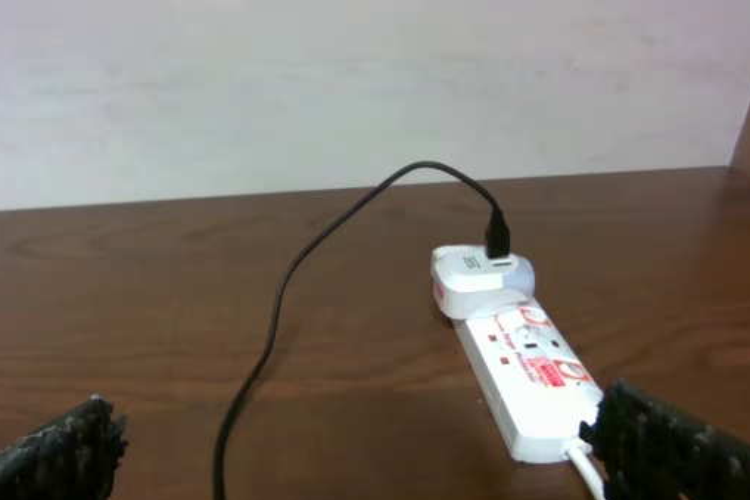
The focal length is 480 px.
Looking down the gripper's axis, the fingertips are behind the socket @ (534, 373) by 16.9 cm.
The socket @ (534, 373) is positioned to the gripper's right.
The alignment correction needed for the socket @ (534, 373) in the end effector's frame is 11.8 cm right and 11.4 cm down.
